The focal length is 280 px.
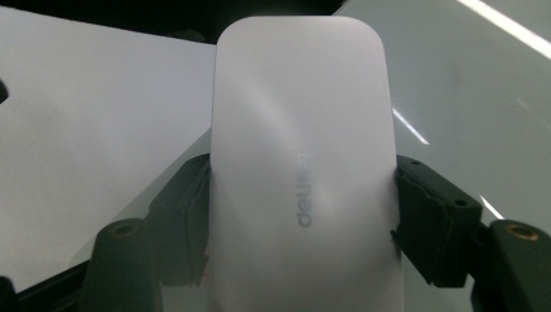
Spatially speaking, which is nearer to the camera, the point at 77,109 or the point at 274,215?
the point at 274,215

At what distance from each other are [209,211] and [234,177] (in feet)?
0.04

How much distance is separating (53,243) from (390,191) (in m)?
0.23

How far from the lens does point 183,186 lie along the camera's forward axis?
77mm

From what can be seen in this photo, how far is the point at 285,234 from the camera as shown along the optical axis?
0.274 feet

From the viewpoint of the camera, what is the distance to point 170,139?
12.40 inches

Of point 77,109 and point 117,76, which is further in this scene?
point 117,76

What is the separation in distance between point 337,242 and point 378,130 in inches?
1.48

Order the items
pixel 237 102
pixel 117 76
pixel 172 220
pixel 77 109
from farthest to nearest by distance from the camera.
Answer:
pixel 117 76, pixel 77 109, pixel 237 102, pixel 172 220

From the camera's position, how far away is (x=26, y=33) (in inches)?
11.77

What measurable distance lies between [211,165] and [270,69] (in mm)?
37

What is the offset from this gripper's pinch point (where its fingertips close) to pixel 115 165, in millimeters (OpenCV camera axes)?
(-156, 3, 147)

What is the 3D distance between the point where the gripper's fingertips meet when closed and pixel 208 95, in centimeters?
31.9

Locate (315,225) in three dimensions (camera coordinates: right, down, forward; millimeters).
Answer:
(12, 21, 84)

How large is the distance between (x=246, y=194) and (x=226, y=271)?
0.076ft

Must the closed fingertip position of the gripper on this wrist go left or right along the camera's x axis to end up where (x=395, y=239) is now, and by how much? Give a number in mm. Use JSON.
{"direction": "right", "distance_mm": 28}

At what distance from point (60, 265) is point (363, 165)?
0.705ft

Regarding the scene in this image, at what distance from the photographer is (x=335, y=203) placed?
8.5 cm

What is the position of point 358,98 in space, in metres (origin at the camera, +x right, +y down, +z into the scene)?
(0.027, -0.019, 0.093)

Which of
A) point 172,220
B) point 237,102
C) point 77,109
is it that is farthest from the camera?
point 77,109

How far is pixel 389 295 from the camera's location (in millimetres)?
83

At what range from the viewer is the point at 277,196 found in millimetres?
85

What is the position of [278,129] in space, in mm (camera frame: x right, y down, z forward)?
(1, -8, 89)

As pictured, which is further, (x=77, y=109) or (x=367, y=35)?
(x=77, y=109)

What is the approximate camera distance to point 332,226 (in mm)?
84

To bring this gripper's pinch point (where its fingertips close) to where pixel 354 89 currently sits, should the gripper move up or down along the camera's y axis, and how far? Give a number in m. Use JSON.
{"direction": "up", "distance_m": 0.029}

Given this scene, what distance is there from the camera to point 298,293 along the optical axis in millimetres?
82
